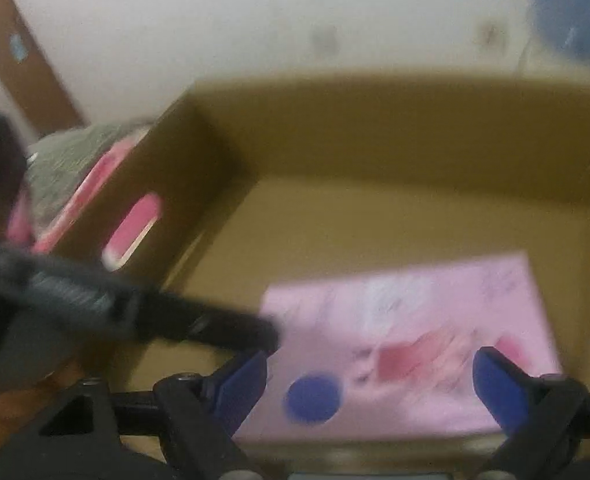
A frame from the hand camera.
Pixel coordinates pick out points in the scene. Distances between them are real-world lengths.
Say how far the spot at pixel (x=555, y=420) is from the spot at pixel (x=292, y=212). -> I'd say 11.8 inches.
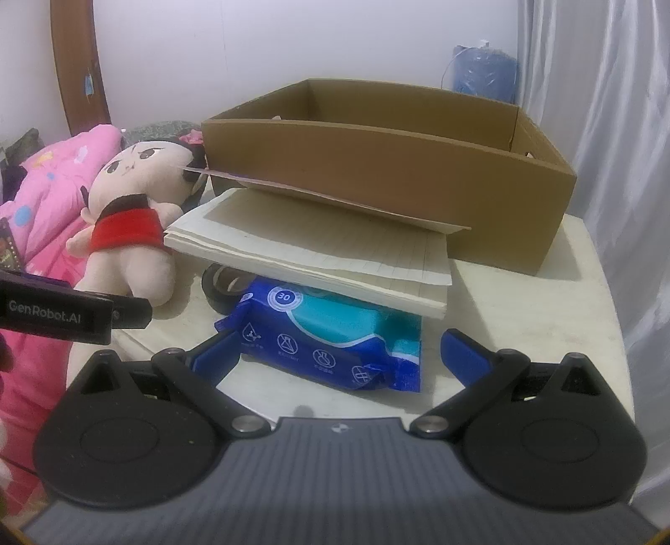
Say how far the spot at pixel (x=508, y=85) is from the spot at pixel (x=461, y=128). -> I'd say 27.6 inches.
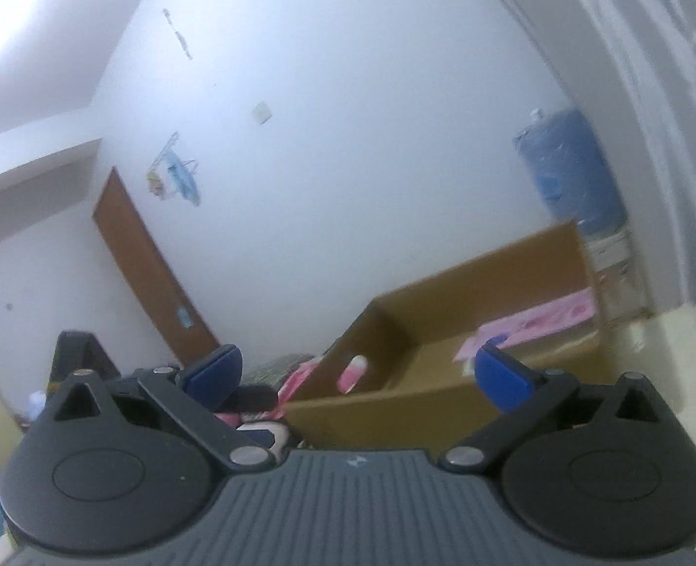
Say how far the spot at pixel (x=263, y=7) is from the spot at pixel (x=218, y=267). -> I'd say 59.4 inches.
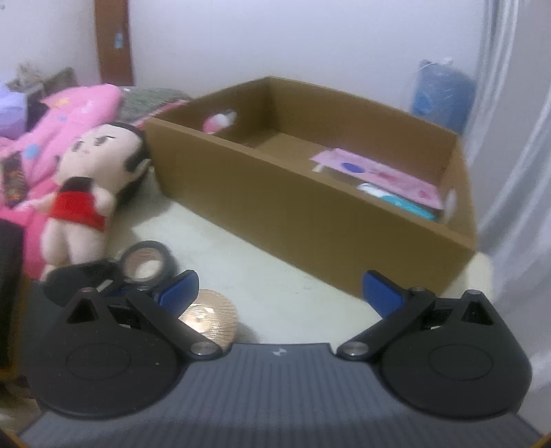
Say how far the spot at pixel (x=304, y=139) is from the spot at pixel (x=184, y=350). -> I'd say 19.0 inches.
